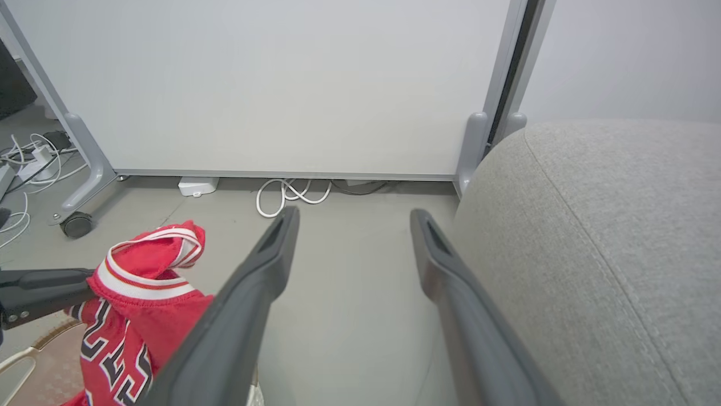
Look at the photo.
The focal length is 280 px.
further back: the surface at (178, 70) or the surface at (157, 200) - The surface at (157, 200).
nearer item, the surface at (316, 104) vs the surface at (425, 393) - The surface at (425, 393).
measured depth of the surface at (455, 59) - 53cm.
